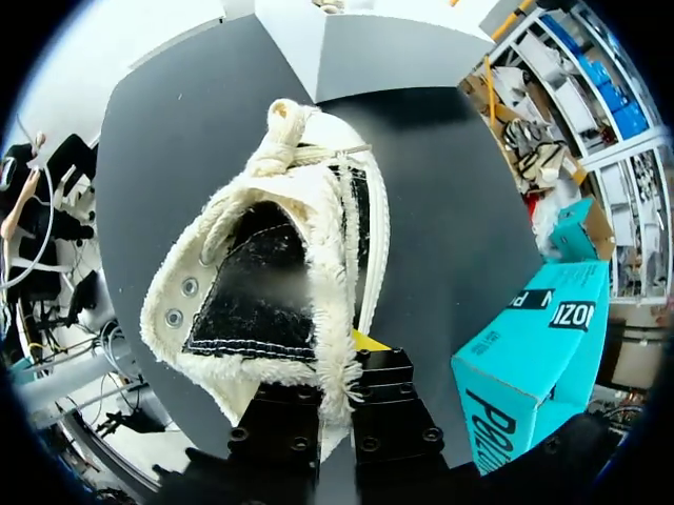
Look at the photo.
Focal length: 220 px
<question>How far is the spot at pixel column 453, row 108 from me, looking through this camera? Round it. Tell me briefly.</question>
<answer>It's roughly 29 cm from the lens.</answer>
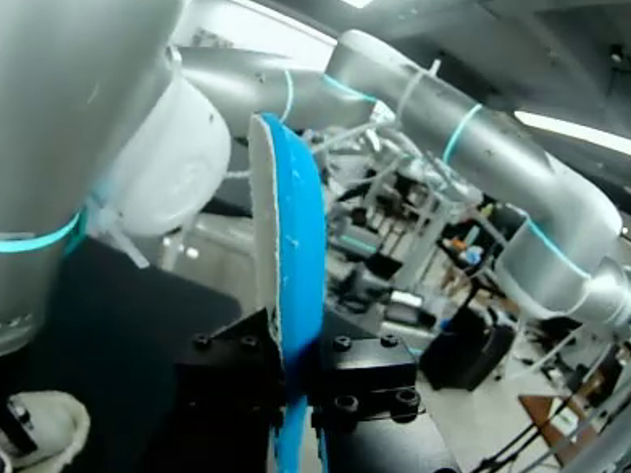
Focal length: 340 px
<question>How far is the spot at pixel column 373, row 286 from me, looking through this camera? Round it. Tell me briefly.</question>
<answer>It's roughly 235 cm from the lens.</answer>
